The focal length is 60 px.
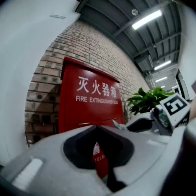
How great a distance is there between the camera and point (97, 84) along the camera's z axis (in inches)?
10.13

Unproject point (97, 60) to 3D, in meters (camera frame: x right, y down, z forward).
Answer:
(-0.003, -0.445, 0.624)

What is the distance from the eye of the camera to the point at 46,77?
27.9 centimetres

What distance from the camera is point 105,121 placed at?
0.771 ft

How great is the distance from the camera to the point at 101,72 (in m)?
0.28

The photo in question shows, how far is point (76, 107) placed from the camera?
17.7 centimetres

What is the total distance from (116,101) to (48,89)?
16.25 inches

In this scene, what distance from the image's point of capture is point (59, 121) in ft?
0.45

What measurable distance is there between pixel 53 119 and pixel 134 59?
3678 mm

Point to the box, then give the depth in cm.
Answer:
(92,103), 21.8 cm

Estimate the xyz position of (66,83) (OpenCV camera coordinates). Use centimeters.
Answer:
(-10.5, -4.8, 17.3)

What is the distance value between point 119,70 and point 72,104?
41.05 inches

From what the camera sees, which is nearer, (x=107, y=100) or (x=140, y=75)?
(x=107, y=100)

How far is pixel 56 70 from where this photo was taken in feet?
1.07

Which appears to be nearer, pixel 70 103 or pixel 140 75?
pixel 70 103

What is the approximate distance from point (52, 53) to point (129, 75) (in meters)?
1.42

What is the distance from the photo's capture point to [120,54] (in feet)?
4.48

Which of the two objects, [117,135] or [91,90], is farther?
[91,90]
